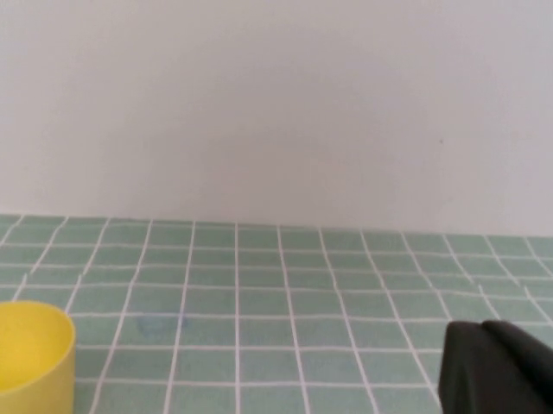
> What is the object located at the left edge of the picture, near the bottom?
It is a yellow cup that is partly out of view.
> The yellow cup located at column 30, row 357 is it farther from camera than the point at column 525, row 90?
no
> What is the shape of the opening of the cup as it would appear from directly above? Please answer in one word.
Round
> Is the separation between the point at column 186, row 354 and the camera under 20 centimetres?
no
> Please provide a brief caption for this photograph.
Tabletop with a grid pattern
